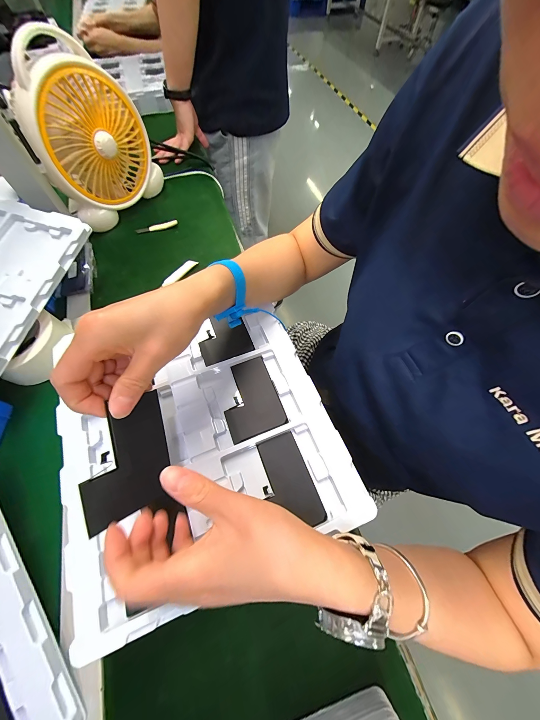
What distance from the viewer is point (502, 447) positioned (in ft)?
0.609

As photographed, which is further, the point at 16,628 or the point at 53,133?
the point at 53,133

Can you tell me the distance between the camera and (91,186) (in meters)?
0.522

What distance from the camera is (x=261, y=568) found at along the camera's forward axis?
0.159m

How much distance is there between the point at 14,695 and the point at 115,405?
0.986ft

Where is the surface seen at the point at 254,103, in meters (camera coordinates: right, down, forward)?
(-0.041, -0.693, 0.696)

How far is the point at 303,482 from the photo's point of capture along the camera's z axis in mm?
268

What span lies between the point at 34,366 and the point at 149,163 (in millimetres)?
479

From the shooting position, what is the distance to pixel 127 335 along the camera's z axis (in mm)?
185

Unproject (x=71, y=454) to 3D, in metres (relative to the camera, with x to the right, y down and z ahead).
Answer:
(-0.206, 0.098, 0.267)

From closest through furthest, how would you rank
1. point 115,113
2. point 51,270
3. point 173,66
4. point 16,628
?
point 16,628 → point 51,270 → point 115,113 → point 173,66

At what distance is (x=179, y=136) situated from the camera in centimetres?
64.9

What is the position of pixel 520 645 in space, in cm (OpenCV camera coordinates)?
(20.0, 22.8, 20.6)

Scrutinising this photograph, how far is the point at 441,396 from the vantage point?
0.218 meters

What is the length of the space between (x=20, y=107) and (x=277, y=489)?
2.258 ft

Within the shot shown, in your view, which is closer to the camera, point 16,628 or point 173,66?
point 16,628

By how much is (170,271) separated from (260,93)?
0.591 m

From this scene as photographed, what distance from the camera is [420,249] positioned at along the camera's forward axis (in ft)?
0.720

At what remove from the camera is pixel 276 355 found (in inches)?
12.81

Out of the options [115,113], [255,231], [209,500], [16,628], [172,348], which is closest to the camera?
[209,500]

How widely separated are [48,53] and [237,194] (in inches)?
20.82

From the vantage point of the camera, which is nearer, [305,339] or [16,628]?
[16,628]

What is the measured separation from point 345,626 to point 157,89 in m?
1.199
